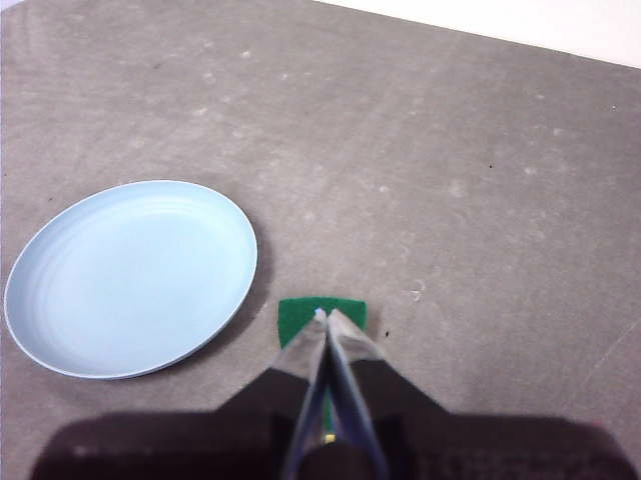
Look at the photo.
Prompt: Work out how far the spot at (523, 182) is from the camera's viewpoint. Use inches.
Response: 18.7 inches or so.

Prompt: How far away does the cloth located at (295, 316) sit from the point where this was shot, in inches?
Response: The cloth located at (295, 316) sits about 13.2 inches away.

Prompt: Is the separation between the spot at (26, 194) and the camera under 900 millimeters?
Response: yes

